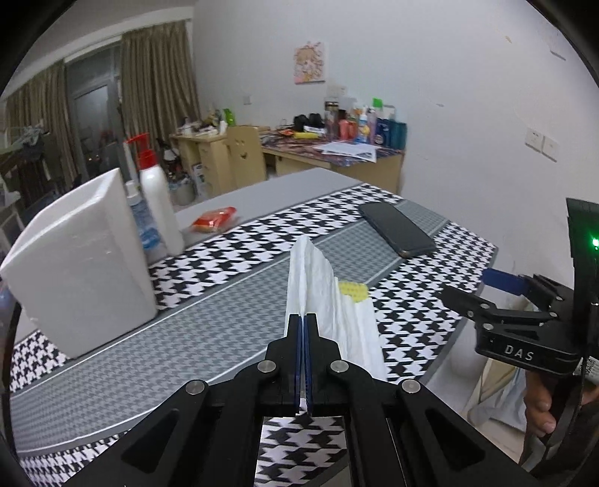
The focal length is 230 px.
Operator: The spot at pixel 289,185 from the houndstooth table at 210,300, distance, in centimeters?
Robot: It's about 37.4 centimeters.
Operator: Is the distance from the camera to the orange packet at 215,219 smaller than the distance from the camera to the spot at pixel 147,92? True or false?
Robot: true
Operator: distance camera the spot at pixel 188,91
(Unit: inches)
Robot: Somewhere near 98.7 inches.
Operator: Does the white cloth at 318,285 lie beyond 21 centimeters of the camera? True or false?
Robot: false
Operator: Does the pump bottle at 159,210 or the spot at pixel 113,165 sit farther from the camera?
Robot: The spot at pixel 113,165 is more distant.
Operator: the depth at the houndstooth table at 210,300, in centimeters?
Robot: It's 26.5 centimeters away.
